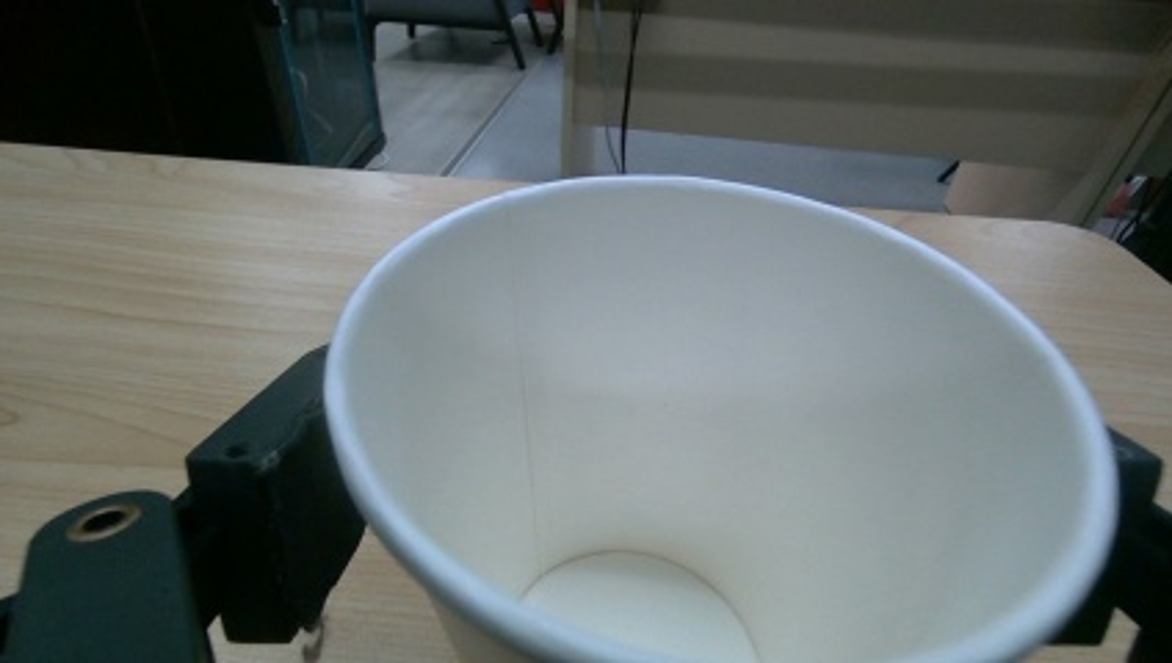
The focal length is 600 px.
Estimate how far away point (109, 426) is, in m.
0.17
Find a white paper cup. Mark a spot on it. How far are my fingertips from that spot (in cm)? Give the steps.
Where the fingertips would meet: at (631, 366), depth ~ 11.2 cm
White paper cup: at (720, 415), depth ~ 9.8 cm
Ahead = object depth - fingertip depth = 9.8 - 11.2 = -1.4 cm
Right of the fingertips ~ 1.3 cm
Down from the fingertips ~ 0.7 cm
Distance = sqrt(ahead**2 + right**2 + down**2) = sqrt((-1.4)**2 + 1.3**2 + 0.7**2) = 2.0 cm
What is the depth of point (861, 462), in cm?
8.2
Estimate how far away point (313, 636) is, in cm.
12.4
